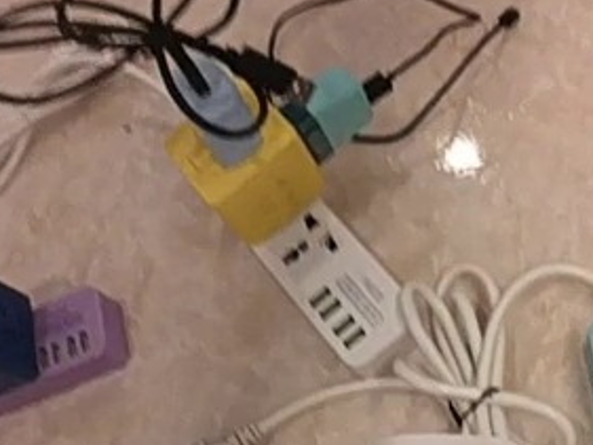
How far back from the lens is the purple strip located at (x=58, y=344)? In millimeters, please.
447
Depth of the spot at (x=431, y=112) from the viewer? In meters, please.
0.474
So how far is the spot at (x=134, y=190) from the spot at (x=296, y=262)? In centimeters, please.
15.7
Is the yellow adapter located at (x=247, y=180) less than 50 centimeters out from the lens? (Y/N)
Y
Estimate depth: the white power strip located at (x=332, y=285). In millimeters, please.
408
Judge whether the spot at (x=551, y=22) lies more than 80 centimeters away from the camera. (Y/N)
N
